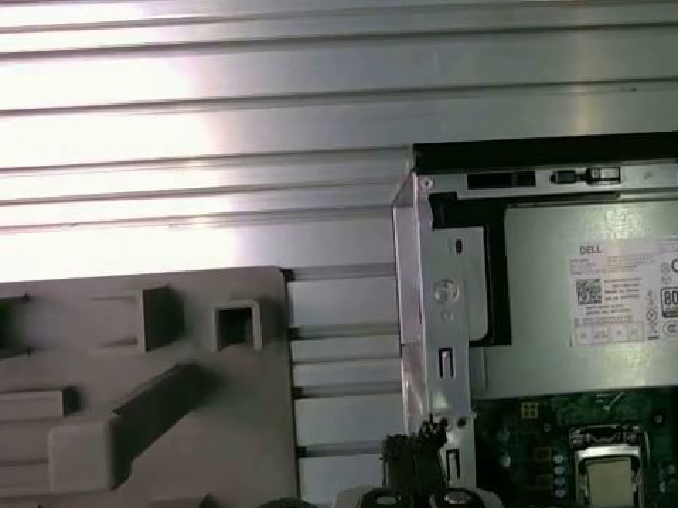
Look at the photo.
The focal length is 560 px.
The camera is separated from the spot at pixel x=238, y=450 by 378 mm.
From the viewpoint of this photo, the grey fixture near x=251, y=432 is 378 mm away.
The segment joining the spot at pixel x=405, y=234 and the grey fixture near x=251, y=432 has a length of 166 mm.
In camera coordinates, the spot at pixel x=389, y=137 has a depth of 380 mm.
